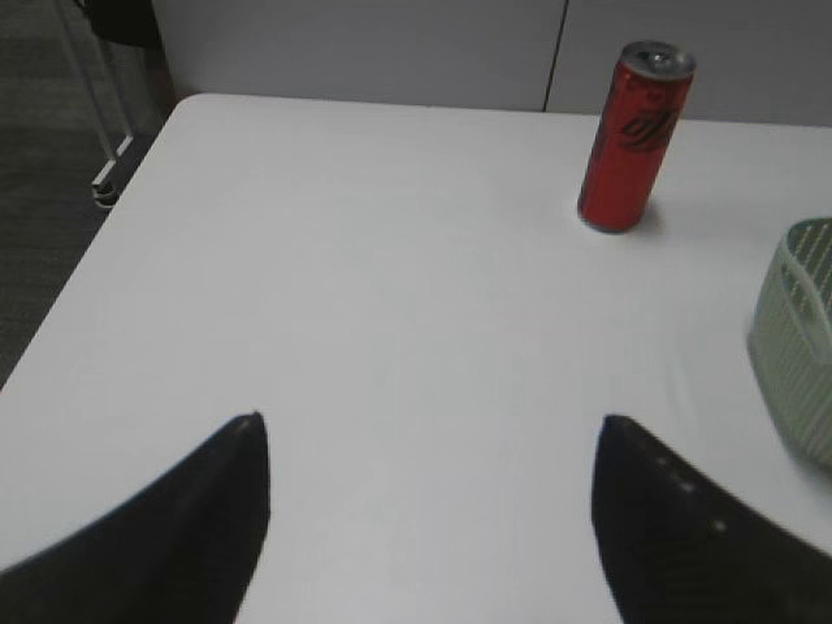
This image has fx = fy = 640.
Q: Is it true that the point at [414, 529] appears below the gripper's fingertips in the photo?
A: Yes.
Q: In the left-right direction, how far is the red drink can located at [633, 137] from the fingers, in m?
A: Right 0.156 metres.
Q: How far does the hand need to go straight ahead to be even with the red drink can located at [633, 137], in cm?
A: 38.5 centimetres.
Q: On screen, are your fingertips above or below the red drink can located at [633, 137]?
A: Below.
